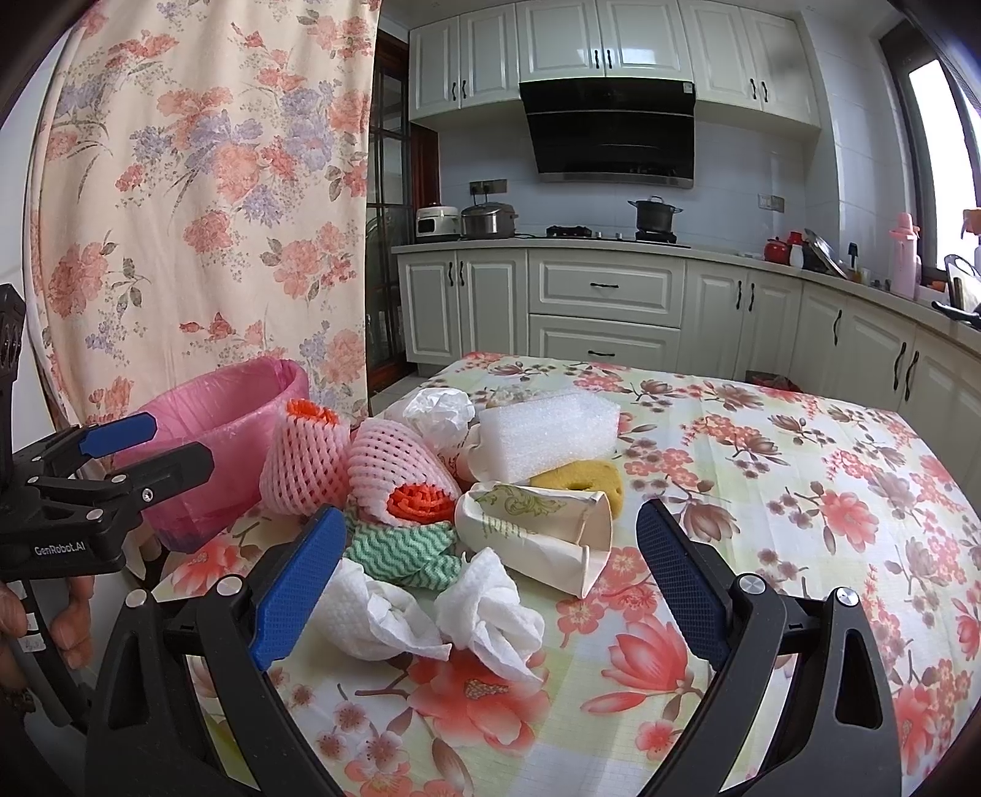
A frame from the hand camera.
Width of the white foam block please. A rough figure will do.
=> Approximately 0.05 meters
What's the as-the-crow-flies distance from the white foam block located at [529, 438] to the yellow sponge located at [590, 474]? A rough figure will do.
=> Approximately 0.06 meters
Tell me: the yellow sponge or the green wavy cloth, which is nearer the camera?
=> The green wavy cloth
need distance the white tissue located at [482, 612] to the green wavy cloth located at [406, 557]
A rough figure will do.
=> Approximately 0.07 meters
